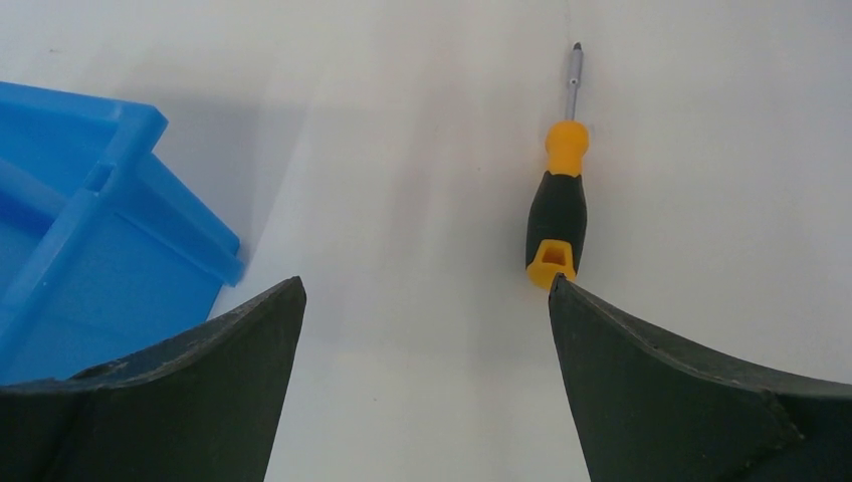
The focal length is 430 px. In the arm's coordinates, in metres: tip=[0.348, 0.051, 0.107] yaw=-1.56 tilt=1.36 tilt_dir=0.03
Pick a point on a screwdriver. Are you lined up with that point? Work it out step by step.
Screwdriver: at (557, 223)
Where the gripper would land if it went straight down: (441, 348)
Gap right in the picture ~ 0.064 m
Gap up in the picture ~ 0.057 m
Picture right, in the arm's axes = (cos(yaw), sin(yaw)) = (cos(-1.56), sin(-1.56)) = (0.011, -1.000)
Picture up, in the arm's axes = (-sin(yaw), cos(yaw)) = (1.000, 0.011)
Move = gap right * picture right + gap up * picture up = 0.064 * (0.011, -1.000) + 0.057 * (1.000, 0.011) = (0.058, -0.063) m
Goal = tip + move = (0.348, 0.051) + (0.058, -0.063) = (0.406, -0.012) m
Length of the move = sqrt(0.058**2 + (-0.063)**2) = 0.086 m
Lined up (within 0.02 m)? 0.086 >= 0.02, so no
